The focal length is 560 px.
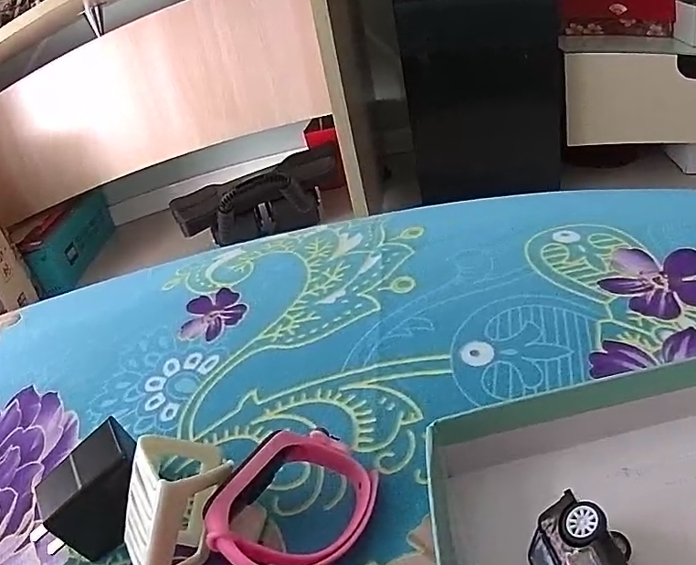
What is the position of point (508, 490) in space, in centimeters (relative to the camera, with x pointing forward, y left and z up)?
(18.4, -5.7, -7.4)

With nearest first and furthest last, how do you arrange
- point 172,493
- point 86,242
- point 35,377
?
point 172,493 < point 35,377 < point 86,242

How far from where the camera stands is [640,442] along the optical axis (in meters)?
0.184

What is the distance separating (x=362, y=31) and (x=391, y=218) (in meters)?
1.040

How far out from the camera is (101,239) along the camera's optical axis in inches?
65.56

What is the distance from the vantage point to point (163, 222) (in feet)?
5.380

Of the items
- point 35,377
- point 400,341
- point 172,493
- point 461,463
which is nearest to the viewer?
point 172,493

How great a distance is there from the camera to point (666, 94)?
1.069 m

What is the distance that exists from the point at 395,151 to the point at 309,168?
31.0 centimetres

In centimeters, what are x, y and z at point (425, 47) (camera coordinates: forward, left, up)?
(107.8, -13.0, 48.9)

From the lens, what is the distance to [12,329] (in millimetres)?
416

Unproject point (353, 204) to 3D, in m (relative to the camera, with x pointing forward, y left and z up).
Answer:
(0.996, -0.007, 0.140)

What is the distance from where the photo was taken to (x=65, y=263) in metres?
1.478

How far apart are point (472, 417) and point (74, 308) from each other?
0.336 m

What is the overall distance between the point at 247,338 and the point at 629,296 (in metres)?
0.197

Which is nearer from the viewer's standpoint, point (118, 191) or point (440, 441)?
point (440, 441)

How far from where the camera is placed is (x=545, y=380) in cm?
22.5

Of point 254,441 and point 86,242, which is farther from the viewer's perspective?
point 86,242

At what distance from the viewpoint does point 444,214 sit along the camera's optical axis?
348mm

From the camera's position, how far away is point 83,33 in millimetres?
1296

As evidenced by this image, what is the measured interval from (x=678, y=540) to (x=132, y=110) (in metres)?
1.488

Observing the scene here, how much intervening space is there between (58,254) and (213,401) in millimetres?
1415

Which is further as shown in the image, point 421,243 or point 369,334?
point 421,243
